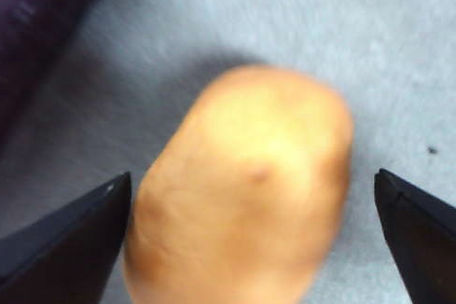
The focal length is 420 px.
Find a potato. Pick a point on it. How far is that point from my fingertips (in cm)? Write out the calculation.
Where the fingertips would meet: at (253, 185), depth: about 13.3 cm
Potato: at (242, 184), depth: about 10.7 cm
Ahead = object depth - fingertip depth = 10.7 - 13.3 = -2.6 cm
Right of the fingertips: about -0.3 cm
Down from the fingertips: about -0.6 cm
Distance = sqrt(ahead^2 + right^2 + down^2) = sqrt((-2.6)^2 + (-0.3)^2 + (-0.6)^2) = 2.7 cm
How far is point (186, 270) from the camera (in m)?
0.102
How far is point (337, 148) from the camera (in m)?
0.120
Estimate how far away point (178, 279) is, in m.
0.102
